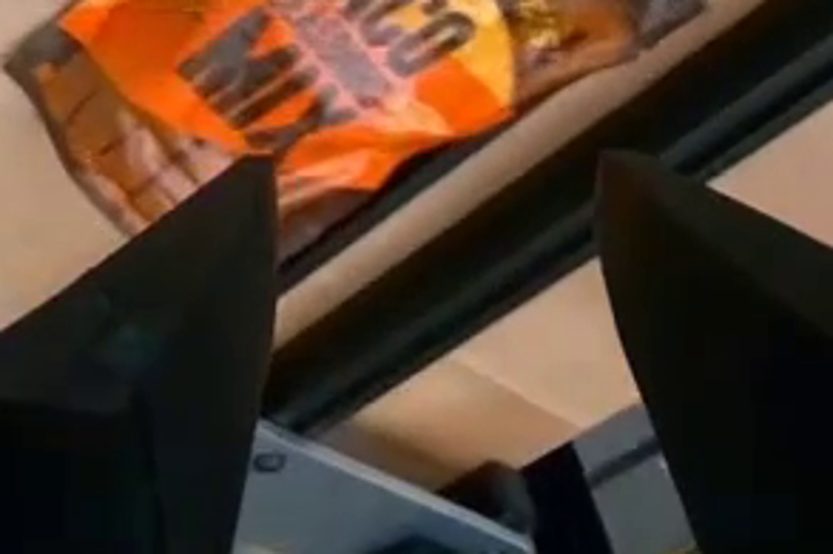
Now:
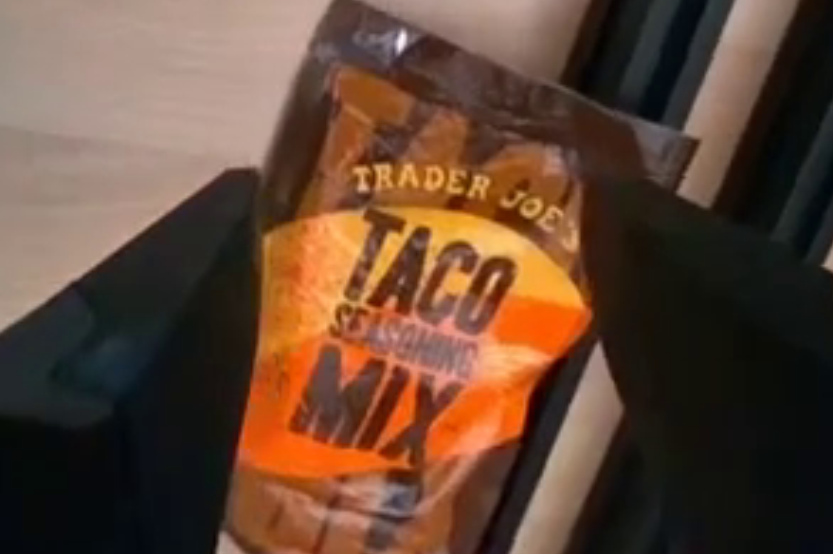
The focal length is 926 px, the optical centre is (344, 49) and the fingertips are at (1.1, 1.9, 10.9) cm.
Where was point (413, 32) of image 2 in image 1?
out of view
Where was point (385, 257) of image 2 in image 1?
out of view
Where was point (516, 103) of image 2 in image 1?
out of view
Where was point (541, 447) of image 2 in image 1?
[380, 212]
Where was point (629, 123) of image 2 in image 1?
out of view
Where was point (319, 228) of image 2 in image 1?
out of view
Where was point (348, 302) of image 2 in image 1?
out of view
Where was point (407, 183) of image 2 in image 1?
out of view
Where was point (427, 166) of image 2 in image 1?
out of view
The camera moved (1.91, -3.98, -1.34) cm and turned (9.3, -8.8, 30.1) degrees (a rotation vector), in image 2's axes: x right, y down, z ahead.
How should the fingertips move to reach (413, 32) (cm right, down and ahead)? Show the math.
Match in image 1: out of view, so can't triangulate
Estimated depth ≈ 18.3 cm
Right of the camera = (x − centre x) × depth ÷ focal length = (413 − 344) × 18.3 ÷ 926 = 1.4 cm
Down from the camera = (y − centre y) × depth ÷ focal length = (32 − 49) × 18.3 ÷ 926 = -0.3 cm
From the fingertips = (right, down, depth) − fingertips = (1.4, -0.3, 18.3) − (1.1, 1.9, 10.9) = (0.3, -2.2, 7.4) cm
Between the fingers? no
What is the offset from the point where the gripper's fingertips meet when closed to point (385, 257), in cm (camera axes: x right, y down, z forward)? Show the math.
Match in image 1: out of view, so can't triangulate
Estimated depth ≈ 18.9 cm
Right of the camera = (x − centre x) × depth ÷ focal length = (385 − 344) × 18.9 ÷ 926 = 0.8 cm
Down from the camera = (y − centre y) × depth ÷ focal length = (257 − 49) × 18.9 ÷ 926 = 4.2 cm
From the fingertips = (right, down, depth) − fingertips = (0.8, 4.2, 18.9) − (1.1, 1.9, 10.9) = (-0.3, 2.3, 8.0) cm
Between the fingers? no
